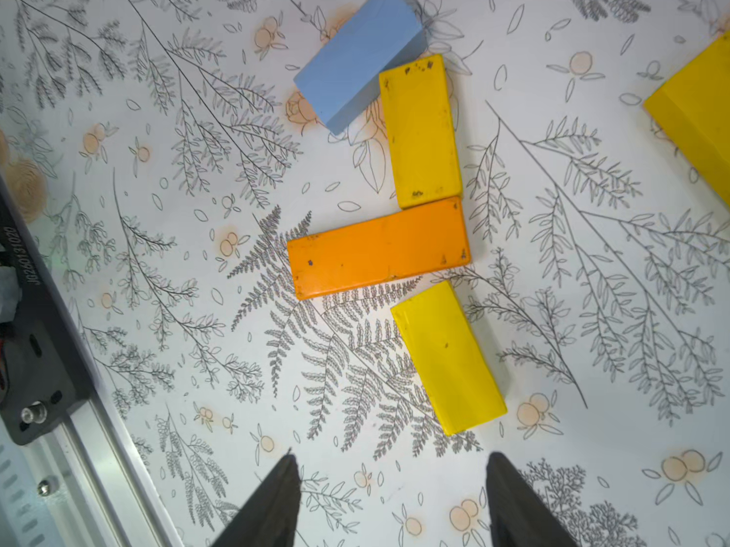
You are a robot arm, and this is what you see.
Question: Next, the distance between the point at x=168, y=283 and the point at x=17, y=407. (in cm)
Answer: ~13.3cm.

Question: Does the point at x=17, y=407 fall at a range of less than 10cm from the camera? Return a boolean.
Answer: False

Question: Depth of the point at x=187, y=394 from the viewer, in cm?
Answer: ~20.5cm.

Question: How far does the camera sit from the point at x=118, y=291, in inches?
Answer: ~8.7in.

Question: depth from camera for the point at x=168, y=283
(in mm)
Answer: ~209mm.

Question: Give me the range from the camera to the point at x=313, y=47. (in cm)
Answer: ~18.1cm.

